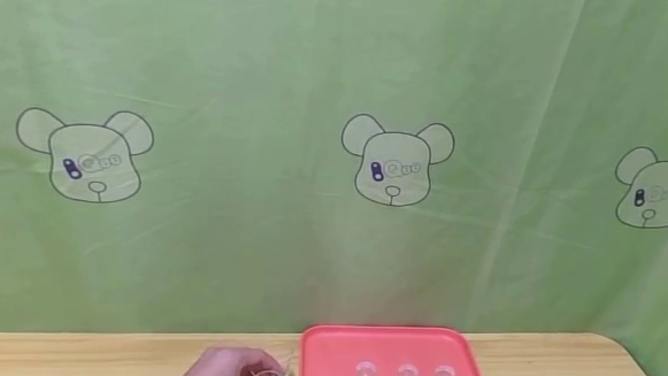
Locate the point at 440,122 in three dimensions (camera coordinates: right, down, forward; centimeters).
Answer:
(11.3, -7.7, 59.1)

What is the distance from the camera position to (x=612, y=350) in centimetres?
73.6

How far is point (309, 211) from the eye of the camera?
64.0 centimetres

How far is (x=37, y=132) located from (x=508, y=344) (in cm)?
62.6

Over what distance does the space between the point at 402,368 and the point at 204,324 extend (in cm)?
26.9

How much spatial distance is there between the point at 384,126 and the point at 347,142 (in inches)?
1.72

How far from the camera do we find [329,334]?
2.365ft

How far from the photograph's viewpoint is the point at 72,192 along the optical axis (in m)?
0.596

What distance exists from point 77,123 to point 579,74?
508 millimetres

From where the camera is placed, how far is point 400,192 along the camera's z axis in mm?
631

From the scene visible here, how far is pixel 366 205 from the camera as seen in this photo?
0.639 m

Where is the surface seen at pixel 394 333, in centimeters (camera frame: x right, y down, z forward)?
(8.1, 21.5, 72.4)

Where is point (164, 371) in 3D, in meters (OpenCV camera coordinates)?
(-0.211, 0.254, 0.685)

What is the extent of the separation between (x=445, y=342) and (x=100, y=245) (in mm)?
444

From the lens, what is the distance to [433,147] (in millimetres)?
606

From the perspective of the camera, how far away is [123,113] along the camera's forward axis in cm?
56.4

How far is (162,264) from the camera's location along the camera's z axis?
0.665 m

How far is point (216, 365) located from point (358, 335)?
24.0 centimetres
